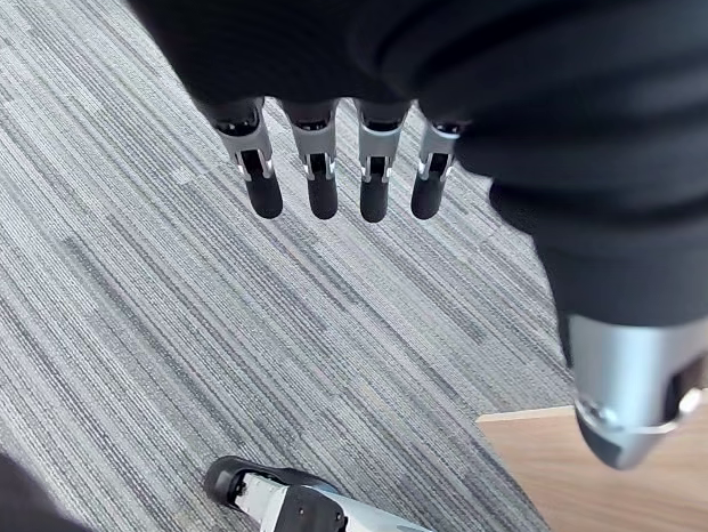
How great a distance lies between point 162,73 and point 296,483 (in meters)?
0.78

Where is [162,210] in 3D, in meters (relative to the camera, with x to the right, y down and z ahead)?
(-0.319, -0.092, 0.593)

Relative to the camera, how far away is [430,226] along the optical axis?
70.1cm

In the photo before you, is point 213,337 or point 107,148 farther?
point 107,148

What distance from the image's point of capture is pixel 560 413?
347mm

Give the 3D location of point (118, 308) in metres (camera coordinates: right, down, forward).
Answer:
(-0.342, 0.062, 0.514)

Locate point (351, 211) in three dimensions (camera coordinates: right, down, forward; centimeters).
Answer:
(-0.3, -10.6, 67.6)

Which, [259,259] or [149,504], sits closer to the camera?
[149,504]

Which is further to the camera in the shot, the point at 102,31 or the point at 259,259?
the point at 102,31

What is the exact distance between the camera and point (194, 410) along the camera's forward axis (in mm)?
479

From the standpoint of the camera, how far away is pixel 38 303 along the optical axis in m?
0.50

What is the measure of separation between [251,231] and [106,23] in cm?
57.2

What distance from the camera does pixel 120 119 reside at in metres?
0.65

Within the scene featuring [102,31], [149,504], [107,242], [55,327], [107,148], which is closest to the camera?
[149,504]

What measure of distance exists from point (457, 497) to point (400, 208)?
1.662ft

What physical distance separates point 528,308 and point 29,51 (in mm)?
1075

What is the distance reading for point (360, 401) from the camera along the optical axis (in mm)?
528

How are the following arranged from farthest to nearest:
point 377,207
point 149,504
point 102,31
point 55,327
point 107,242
point 102,31, point 107,242, point 55,327, point 149,504, point 377,207

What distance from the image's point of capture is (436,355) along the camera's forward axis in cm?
58.5

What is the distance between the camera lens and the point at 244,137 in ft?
0.38

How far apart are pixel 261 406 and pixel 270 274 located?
0.21 metres

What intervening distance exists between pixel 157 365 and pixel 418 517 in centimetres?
42.5

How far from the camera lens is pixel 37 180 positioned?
569 mm
